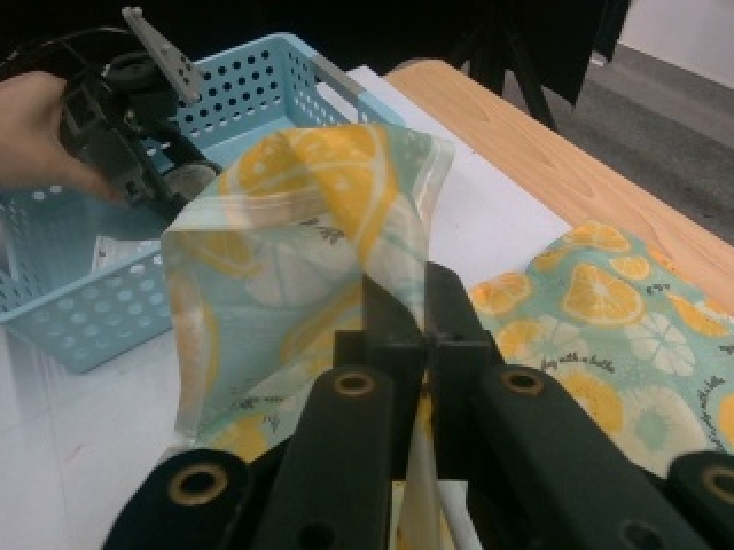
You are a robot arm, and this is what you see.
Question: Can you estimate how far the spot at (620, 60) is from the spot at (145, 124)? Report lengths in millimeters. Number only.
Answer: 1770

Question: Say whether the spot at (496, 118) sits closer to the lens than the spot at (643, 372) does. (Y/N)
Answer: N.

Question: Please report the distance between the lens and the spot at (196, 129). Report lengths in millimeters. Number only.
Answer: 474

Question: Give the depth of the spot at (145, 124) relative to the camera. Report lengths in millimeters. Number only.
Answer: 355

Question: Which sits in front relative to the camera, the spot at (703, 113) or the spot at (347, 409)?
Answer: spot at (347, 409)

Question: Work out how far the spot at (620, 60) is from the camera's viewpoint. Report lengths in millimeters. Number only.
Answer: 1673

